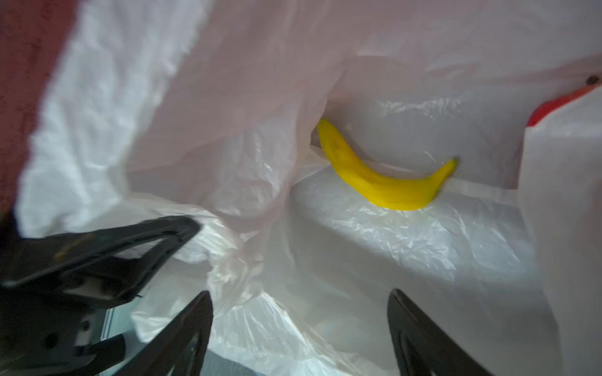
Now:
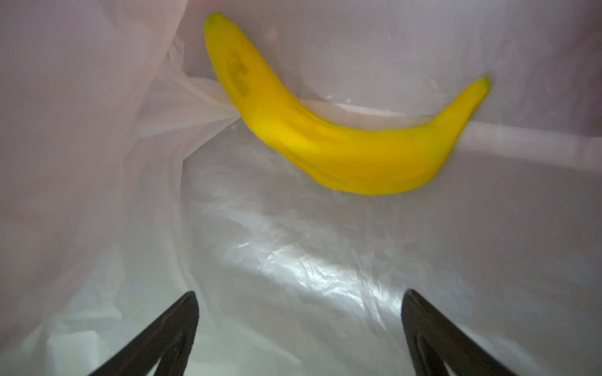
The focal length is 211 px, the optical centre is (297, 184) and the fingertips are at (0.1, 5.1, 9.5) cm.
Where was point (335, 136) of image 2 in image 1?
[381, 180]
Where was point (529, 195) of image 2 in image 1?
[479, 217]
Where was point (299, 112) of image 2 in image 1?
[363, 167]
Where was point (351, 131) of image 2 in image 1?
[389, 178]
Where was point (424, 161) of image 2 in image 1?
[424, 195]
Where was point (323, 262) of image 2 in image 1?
[370, 248]
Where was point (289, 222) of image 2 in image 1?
[351, 224]
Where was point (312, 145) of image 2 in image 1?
[368, 184]
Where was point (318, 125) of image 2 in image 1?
[372, 174]
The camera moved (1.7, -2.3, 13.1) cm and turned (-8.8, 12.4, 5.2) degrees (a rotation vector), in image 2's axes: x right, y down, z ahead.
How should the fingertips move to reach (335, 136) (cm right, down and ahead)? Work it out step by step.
Same point in image 1: (381, 180)
Lens distortion: small
With the camera's turn undone = (381, 180) rotated by (8.8, -12.4, -5.2) degrees = (330, 143)
Shift in y = 143 - 136 = 7 px, too small to triangulate
Estimated depth: about 11.1 cm
Right of the camera = (x - centre x) * depth / focal length = (335 - 297) * 11.1 / 211 = 2.0 cm
Down from the camera = (y - centre y) * depth / focal length = (136 - 184) * 11.1 / 211 = -2.5 cm
From the fingertips = (right, down, depth) - fingertips = (2.0, -2.5, 11.1) - (0.1, 5.1, 9.5) = (1.9, -7.6, 1.6) cm
Is that point where the fingertips would close? no
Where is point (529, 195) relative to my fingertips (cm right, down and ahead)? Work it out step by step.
Same point in image 1: (479, 217)
Lens distortion: small
With the camera's turn undone = (479, 217) rotated by (8.8, -12.4, -5.2) degrees = (411, 170)
Shift in x = 411 - 529 = -118 px
Pixels from centre = 411 - 297 = 114 px
Depth = (focal length * move right - pixels from centre * move ahead) / shift = (211 * 1.7 - 114 * 13.1) / (-118) = (358.7 - 1493.4) / (-118) = -1134.7 / (-118) = 9.6 cm
Right of the camera = (x - centre x) * depth / focal length = (529 - 297) * 9.6 / 211 = 10.6 cm
Down from the camera = (y - centre y) * depth / focal length = (195 - 184) * 9.6 / 211 = 0.5 cm
From the fingertips = (right, down, depth) - fingertips = (10.6, 0.5, 9.6) - (0.1, 5.1, 9.5) = (10.5, -4.6, 0.1) cm
Is that point where the fingertips would close? no
